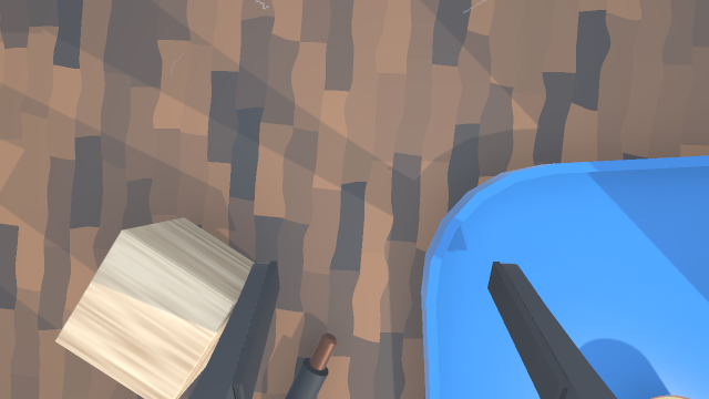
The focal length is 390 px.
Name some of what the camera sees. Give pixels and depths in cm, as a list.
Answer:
- plug (312, 370): 12.1 cm
- block (157, 307): 9.5 cm

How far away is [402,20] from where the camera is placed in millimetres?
122

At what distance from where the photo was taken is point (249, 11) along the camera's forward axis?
12.3 cm

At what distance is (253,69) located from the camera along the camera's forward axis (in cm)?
12.4

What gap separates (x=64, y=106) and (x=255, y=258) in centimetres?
8.0

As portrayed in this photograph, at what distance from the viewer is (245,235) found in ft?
0.417

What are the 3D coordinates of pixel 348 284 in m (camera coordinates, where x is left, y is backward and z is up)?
(0.002, -0.127, -0.028)

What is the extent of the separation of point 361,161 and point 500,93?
0.049m

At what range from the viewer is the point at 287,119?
125mm

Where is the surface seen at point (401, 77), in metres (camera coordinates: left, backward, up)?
(-0.015, -0.123, 0.039)

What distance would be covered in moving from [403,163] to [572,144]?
54 mm

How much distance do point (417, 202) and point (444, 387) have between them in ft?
0.198

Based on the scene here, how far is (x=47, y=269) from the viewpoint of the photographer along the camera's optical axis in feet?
0.426

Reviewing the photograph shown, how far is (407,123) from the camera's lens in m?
0.124

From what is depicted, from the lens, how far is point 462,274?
0.402 ft
